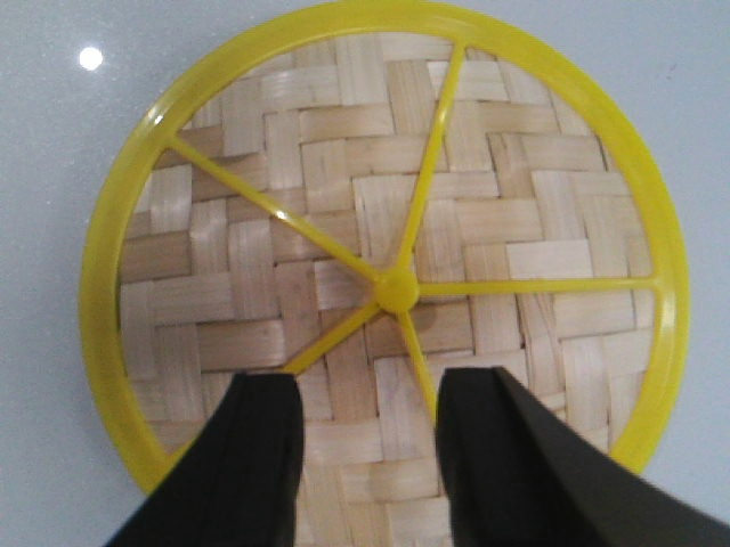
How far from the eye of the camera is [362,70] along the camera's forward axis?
7.95 inches

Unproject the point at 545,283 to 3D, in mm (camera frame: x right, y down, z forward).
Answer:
(62, 8, 190)

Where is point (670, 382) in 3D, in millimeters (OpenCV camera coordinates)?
(111, 44, 203)

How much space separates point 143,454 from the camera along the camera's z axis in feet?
0.636

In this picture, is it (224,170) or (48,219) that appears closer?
(224,170)

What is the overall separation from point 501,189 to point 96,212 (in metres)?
0.142

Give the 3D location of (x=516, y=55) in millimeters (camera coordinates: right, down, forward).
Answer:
(57, -76, 210)

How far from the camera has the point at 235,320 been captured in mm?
186

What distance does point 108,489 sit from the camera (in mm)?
211

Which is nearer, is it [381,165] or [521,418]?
[521,418]

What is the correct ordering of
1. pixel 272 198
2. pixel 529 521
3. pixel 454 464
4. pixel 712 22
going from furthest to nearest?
1. pixel 712 22
2. pixel 272 198
3. pixel 454 464
4. pixel 529 521

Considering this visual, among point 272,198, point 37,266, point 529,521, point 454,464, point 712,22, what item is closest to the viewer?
point 529,521

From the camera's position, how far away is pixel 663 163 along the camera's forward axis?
23.1cm

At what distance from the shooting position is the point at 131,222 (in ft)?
0.646

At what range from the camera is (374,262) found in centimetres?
18.2

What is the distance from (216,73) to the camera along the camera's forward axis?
20.4 cm

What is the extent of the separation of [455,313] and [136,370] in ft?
0.360

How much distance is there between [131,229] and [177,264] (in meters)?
0.022

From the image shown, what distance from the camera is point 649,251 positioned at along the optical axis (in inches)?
8.09

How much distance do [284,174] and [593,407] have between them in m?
0.133

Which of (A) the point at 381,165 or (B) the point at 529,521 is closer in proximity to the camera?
(B) the point at 529,521

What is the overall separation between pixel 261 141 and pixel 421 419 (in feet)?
0.356

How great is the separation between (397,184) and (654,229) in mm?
98
